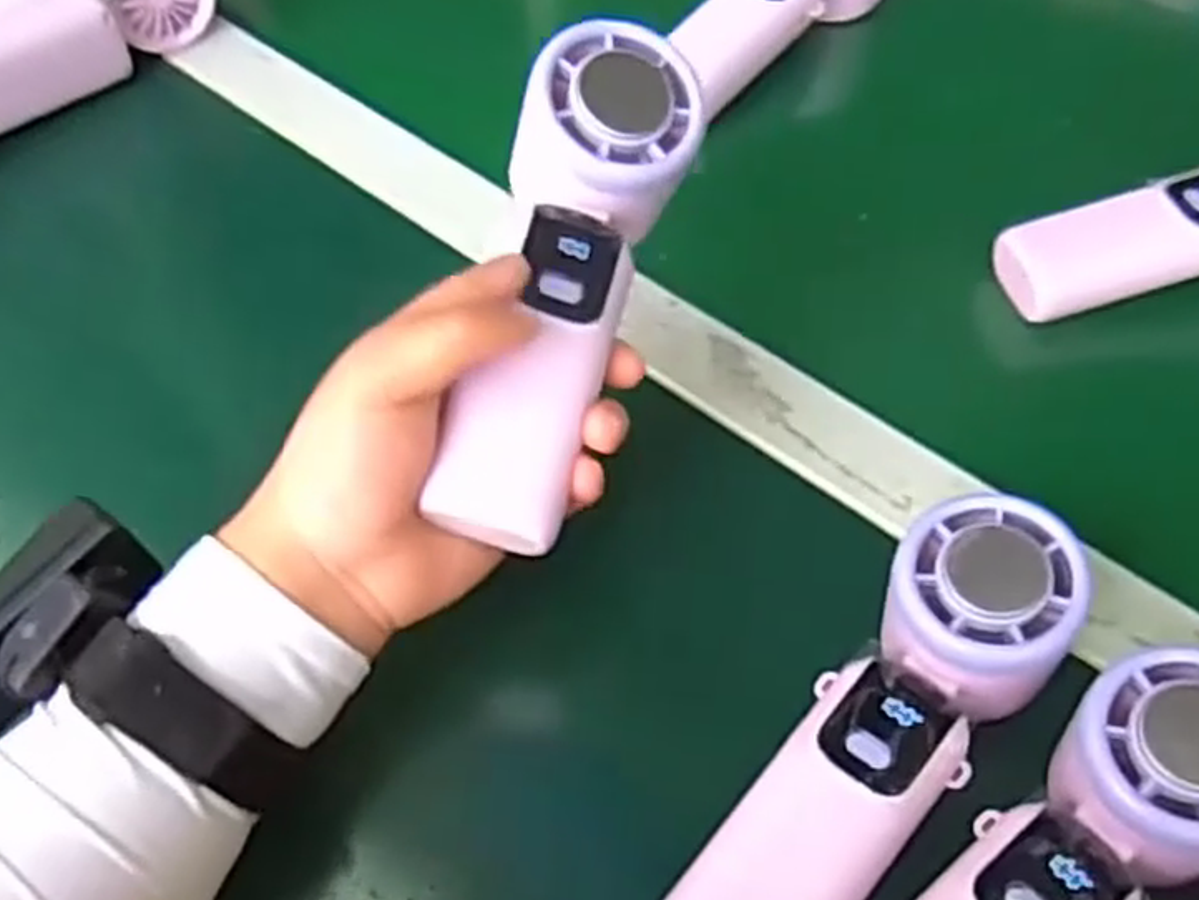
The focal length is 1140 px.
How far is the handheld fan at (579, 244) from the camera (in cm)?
35.0
